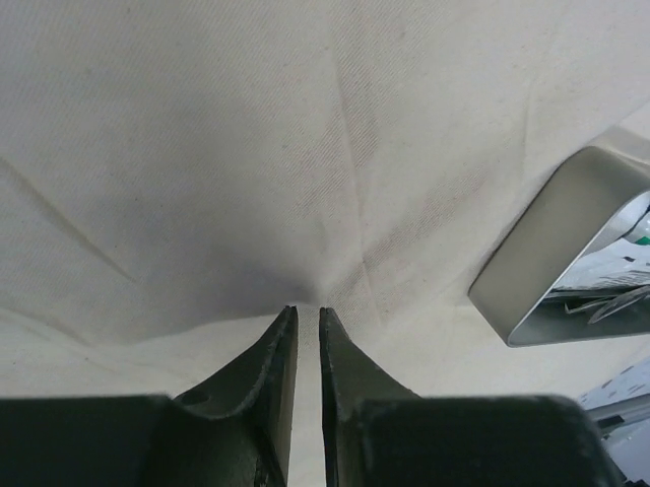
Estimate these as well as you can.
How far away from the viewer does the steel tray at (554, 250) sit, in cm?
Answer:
About 15.1 centimeters from the camera.
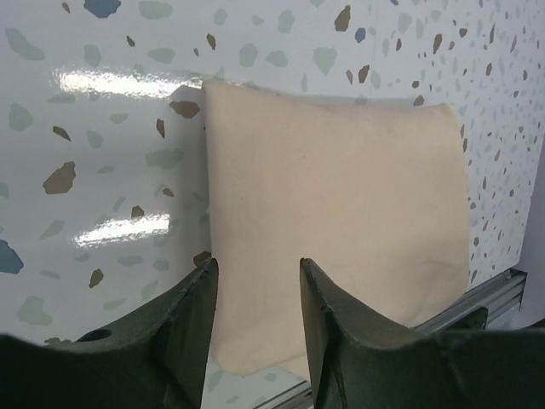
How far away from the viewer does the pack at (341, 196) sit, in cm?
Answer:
About 25.0 centimeters from the camera.
